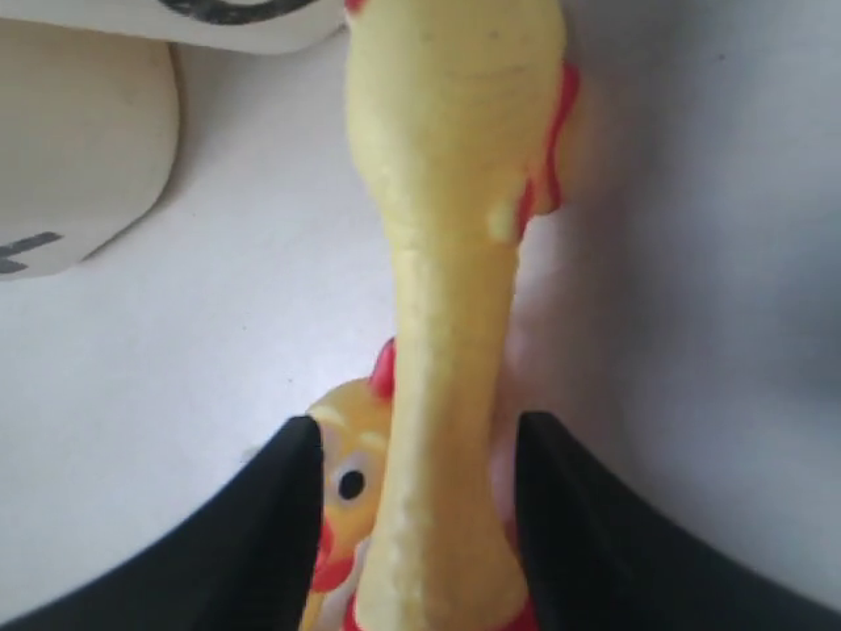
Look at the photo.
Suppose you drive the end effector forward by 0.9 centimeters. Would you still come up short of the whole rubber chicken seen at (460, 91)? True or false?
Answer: True
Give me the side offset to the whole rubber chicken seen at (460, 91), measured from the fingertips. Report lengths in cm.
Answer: Right by 0.8 centimeters
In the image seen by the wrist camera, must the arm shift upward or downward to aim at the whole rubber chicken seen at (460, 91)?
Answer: Up
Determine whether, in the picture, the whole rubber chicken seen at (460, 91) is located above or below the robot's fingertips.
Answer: Above
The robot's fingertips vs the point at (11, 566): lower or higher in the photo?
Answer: Higher
